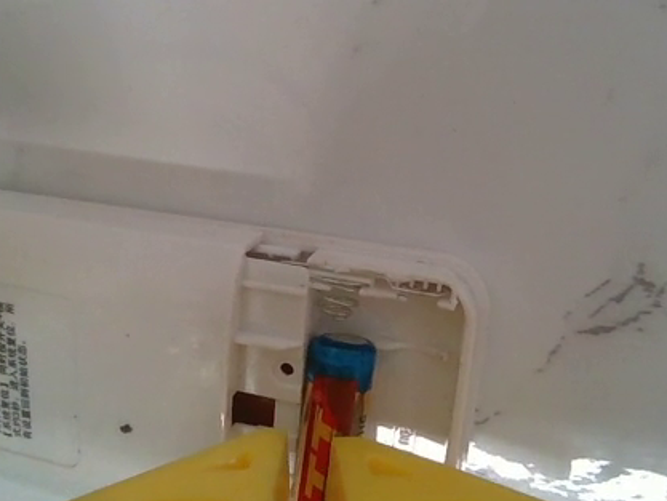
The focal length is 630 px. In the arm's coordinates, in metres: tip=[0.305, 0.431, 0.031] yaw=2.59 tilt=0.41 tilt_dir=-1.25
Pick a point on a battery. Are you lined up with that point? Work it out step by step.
Battery: at (338, 359)
Spot straight below the gripper: (320, 450)
Gap right in the picture ≈ 0.002 m
Gap up in the picture ≈ 0.014 m
Picture right, in the arm's axes = (cos(yaw), sin(yaw)) = (cos(2.59), sin(2.59)) = (-0.852, 0.524)
Picture up, in the arm's axes = (-sin(yaw), cos(yaw)) = (-0.524, -0.852)
Move = gap right × picture right + gap up × picture up = 0.002 × (-0.852, 0.524) + 0.014 × (-0.524, -0.852) = (-0.009, -0.011) m
Goal = tip + move = (0.305, 0.431) + (-0.009, -0.011) = (0.296, 0.420) m
Length of the move = √((-0.009)² + (-0.011)²) = 0.014 m
Lined up (within 0.02 m)? 0.014 < 0.02, so yes
